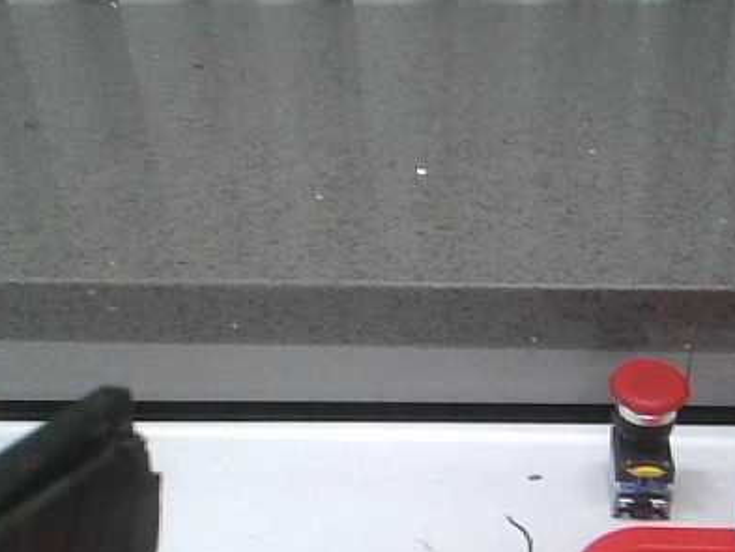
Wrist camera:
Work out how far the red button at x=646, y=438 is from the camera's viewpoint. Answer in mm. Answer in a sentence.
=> The depth is 442 mm.
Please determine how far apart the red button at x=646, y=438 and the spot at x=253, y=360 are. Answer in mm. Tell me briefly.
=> 229 mm
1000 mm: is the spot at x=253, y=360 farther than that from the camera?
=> No
